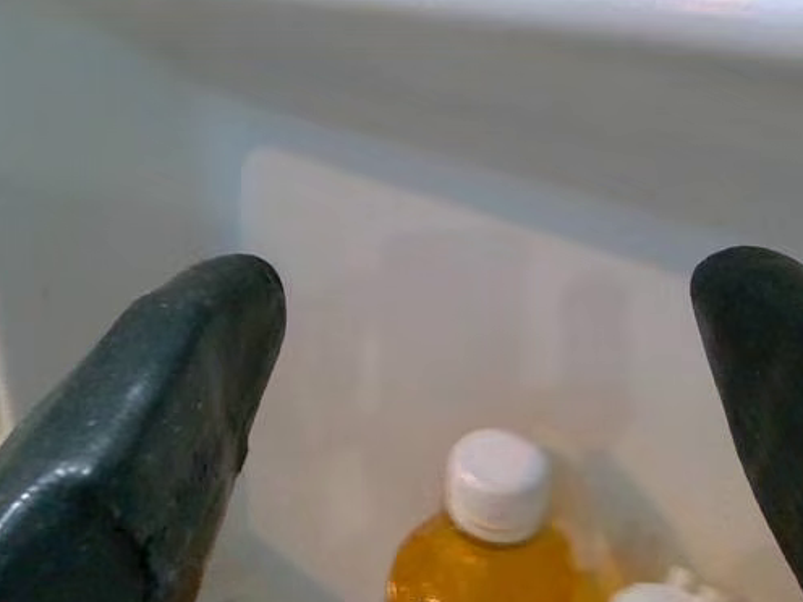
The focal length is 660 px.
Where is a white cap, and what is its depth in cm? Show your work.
Pixel: (497, 474)
Endpoints: (497, 429), (497, 542)
Apparent size = 542 - 429 = 113 px
Physical size: about 3.1 cm
Depth = focal length * physical size / apparent size = 660 * 3.1 / 113 = 18.1 cm
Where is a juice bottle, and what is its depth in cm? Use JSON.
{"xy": [486, 567], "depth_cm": 18.1}
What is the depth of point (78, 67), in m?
0.21
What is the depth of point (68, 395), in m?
0.06
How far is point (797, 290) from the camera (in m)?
0.08
